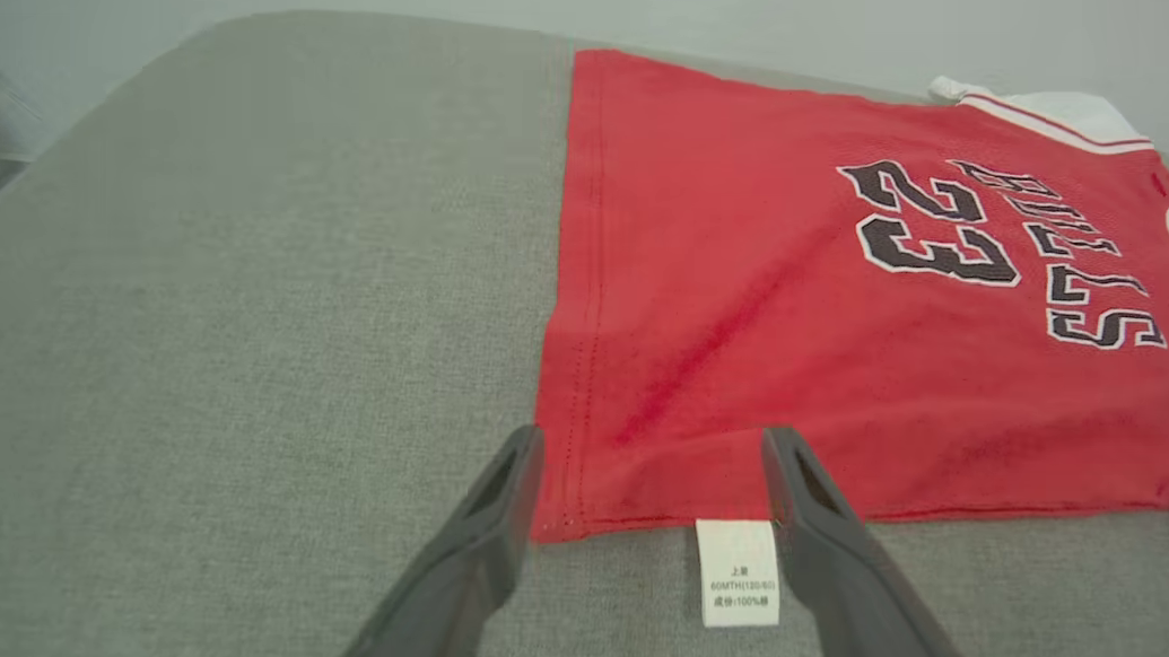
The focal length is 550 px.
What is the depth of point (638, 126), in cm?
28.9
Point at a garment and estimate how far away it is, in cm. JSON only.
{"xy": [932, 283], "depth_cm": 24.1}
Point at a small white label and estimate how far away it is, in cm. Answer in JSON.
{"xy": [735, 554], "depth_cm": 16.5}
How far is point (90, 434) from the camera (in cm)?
16.7
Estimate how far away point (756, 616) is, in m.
0.16
